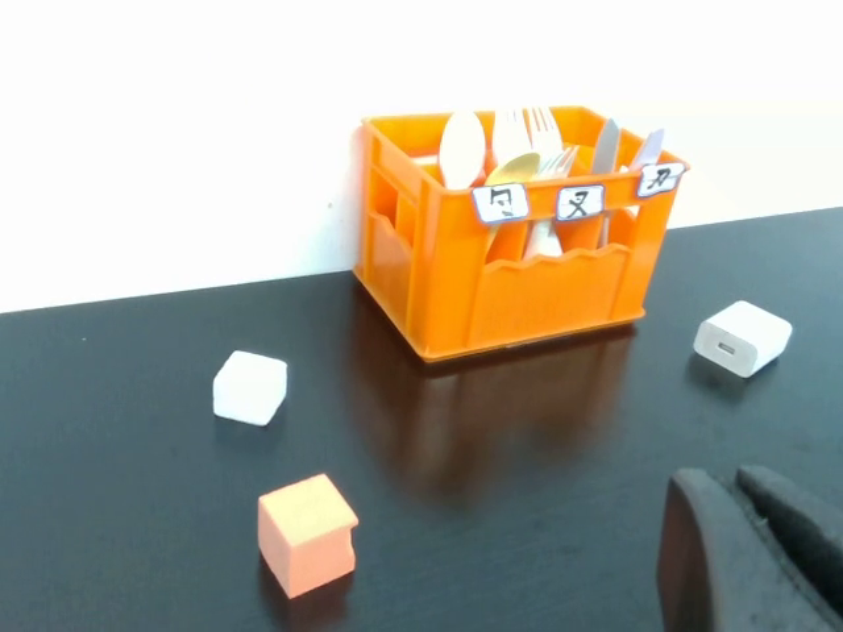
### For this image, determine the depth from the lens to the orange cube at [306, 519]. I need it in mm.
about 383 mm

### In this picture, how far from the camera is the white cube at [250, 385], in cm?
about 48.4 cm

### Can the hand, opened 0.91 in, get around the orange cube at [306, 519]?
nope

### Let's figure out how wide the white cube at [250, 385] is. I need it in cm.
about 4.6 cm

